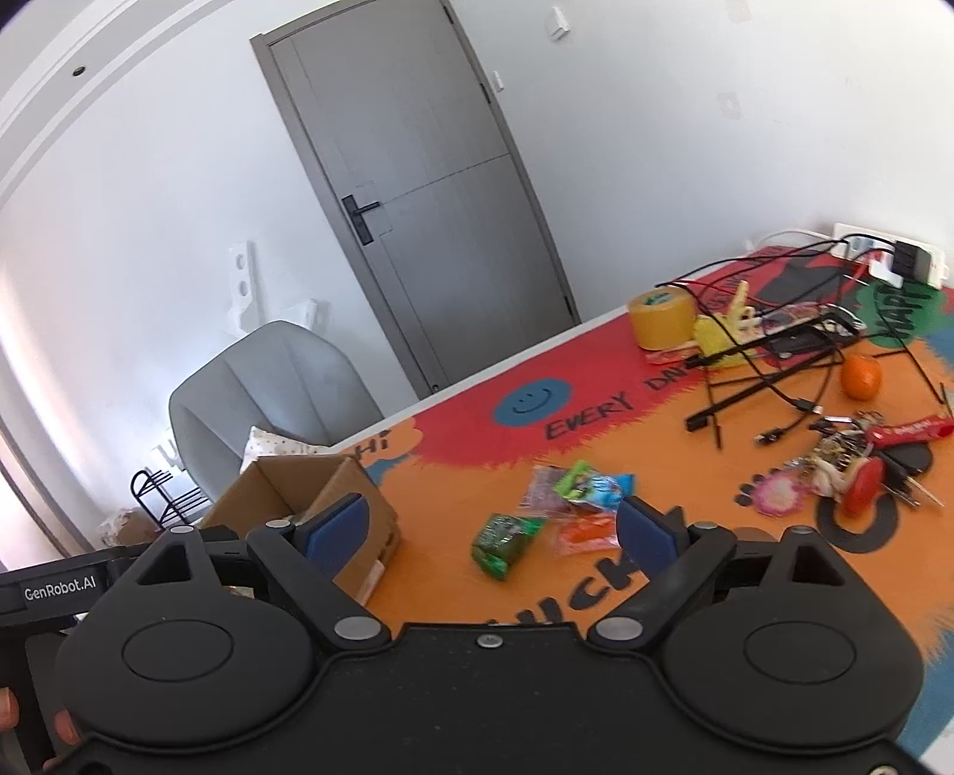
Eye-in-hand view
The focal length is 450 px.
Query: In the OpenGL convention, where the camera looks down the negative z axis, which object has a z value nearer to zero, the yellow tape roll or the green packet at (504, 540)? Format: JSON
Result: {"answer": "the green packet"}
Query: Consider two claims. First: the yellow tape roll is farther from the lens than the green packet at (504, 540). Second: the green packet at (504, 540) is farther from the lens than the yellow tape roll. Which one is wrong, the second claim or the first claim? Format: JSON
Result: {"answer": "the second claim"}
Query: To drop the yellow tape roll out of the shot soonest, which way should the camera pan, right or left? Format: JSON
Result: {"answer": "left"}
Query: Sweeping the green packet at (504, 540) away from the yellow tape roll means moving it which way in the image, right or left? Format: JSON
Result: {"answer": "left"}
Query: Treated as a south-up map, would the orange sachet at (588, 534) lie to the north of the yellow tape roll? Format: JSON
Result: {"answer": "yes"}
